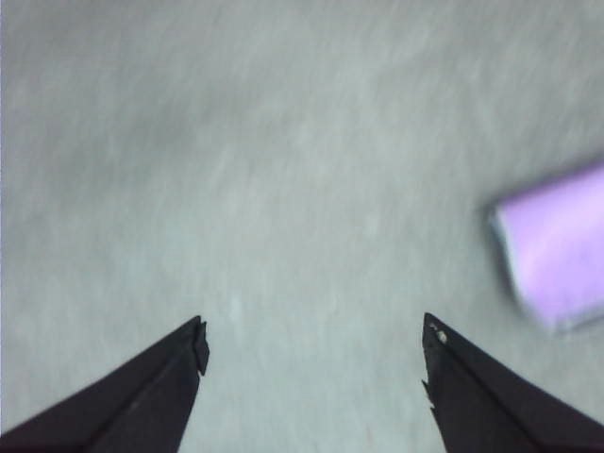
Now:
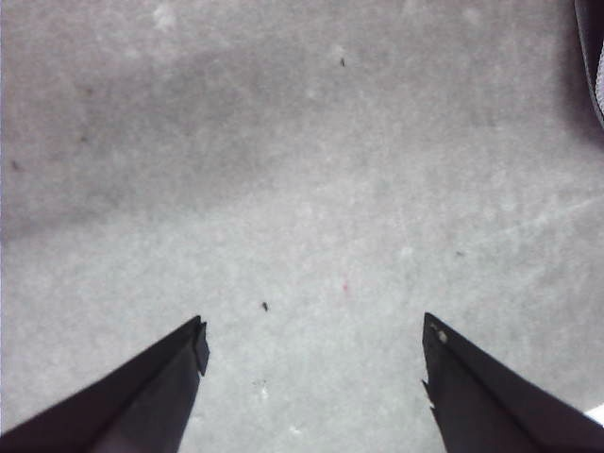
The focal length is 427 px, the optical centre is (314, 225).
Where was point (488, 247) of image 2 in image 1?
hidden
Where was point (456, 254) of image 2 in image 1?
hidden
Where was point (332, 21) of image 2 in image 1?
[324, 286]
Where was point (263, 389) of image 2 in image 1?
out of view
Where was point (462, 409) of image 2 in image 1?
on the gripper
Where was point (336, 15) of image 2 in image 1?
[326, 283]
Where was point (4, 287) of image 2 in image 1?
out of view
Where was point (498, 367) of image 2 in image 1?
on the gripper
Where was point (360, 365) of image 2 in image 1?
out of view
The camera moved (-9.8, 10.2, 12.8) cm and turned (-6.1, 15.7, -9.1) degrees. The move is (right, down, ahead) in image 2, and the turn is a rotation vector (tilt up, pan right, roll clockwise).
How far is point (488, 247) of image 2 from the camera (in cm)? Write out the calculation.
In image 1: hidden, so can't triangulate
Depth ≈ 25.2 cm
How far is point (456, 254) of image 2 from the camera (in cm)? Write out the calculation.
In image 1: hidden, so can't triangulate
Depth ≈ 24.6 cm
